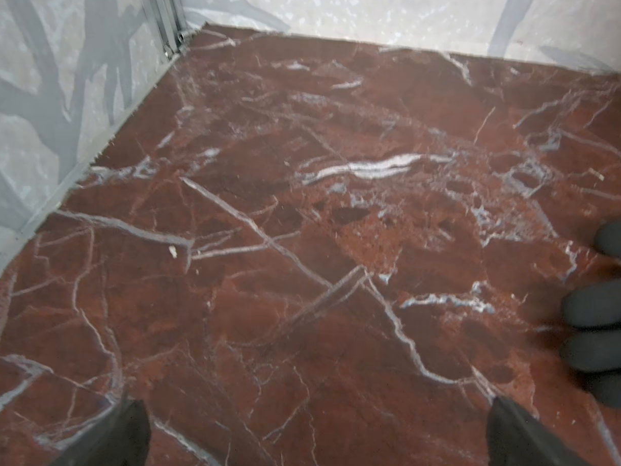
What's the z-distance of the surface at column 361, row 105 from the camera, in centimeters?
31.5 centimeters.
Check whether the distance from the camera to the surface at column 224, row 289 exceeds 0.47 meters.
No.
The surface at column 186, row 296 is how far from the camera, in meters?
0.208 meters.
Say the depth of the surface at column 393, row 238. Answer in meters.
0.232 meters.
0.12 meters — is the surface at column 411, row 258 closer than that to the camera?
No.
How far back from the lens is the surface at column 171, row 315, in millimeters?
202 millimeters.
